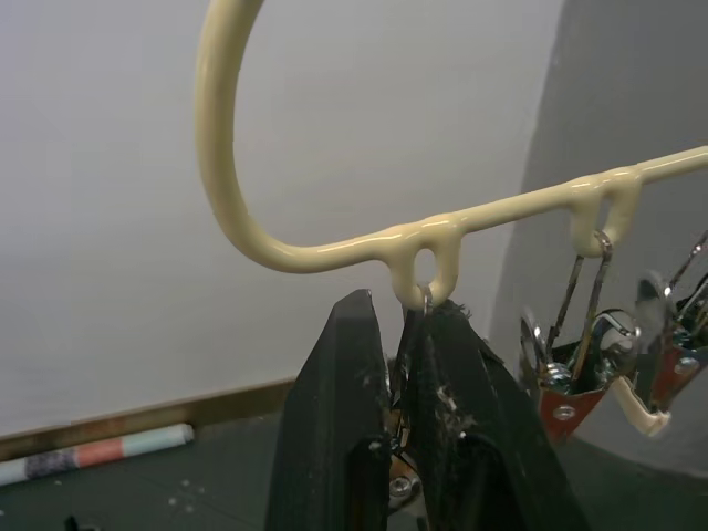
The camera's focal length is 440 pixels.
**Depth reading at point (366, 361)?**
approximately 0.071 m

**What depth would a depth sensor at the camera report for point (575, 191)?**
approximately 0.091 m

**At what distance from the camera does point (485, 371) appear?**
approximately 0.070 m

**how about point (229, 185), is it farther than 0.1 m from the camera
Reply YES or NO.**
NO

**Work out how far point (302, 267) is from the camera's viewpoint.**
approximately 0.081 m

